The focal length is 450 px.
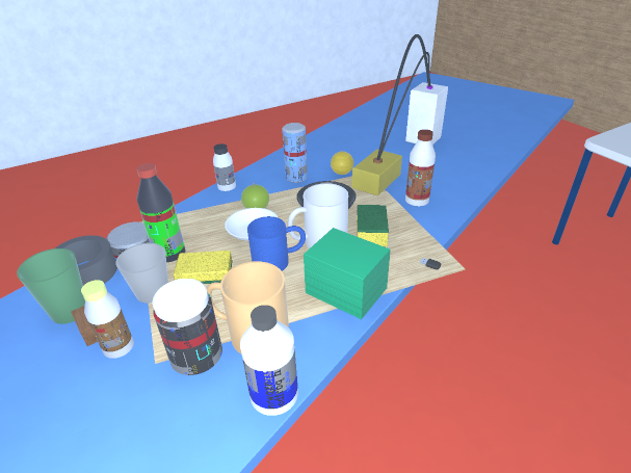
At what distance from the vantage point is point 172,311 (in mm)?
574

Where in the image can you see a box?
(346, 271)

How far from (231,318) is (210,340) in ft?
0.132

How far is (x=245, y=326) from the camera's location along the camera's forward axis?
0.627m

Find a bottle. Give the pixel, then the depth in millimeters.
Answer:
(224, 167), 1024 millimeters

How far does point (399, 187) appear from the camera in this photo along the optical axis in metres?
1.051

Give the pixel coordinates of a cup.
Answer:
[143, 261]

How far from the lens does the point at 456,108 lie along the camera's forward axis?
4.714 ft

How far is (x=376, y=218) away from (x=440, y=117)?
480 mm

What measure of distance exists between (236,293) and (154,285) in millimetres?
156

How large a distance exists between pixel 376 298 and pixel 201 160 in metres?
2.056

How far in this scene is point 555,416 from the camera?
1.258 metres

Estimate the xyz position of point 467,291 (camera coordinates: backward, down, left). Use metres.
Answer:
(-1.665, 0.205, -0.564)

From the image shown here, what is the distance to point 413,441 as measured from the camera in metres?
1.212

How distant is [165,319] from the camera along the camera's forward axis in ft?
1.892

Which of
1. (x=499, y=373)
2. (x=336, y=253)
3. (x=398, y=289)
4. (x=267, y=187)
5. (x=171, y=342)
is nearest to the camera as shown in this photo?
(x=171, y=342)

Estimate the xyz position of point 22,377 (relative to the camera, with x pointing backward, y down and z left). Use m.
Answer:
(-0.651, 0.205, 0.424)

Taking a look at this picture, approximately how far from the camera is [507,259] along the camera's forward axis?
1.806 meters

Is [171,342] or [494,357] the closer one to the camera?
[171,342]
